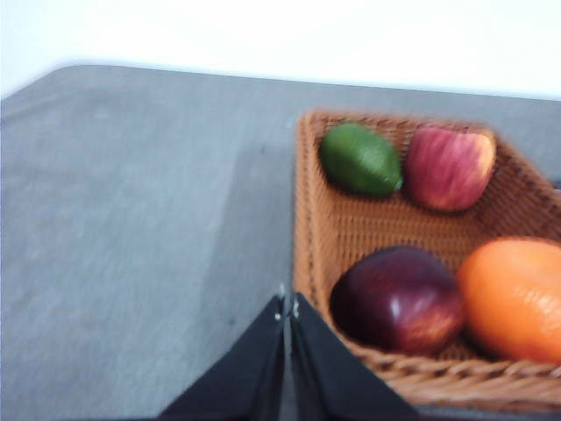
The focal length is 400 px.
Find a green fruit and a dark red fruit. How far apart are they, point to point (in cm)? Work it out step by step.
Green fruit: at (360, 160), depth ~ 34.3 cm
Dark red fruit: at (399, 300), depth ~ 19.4 cm
Gap in the image plane ~ 8.7 cm
Depth gap = 34.3 - 19.4 = 14.9 cm
Distance = sqrt(gap in the image plane**2 + depth gap**2) = sqrt(8.7**2 + 14.9**2) = 17.3 cm
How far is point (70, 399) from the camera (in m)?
0.208
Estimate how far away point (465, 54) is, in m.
0.684
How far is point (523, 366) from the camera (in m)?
0.167
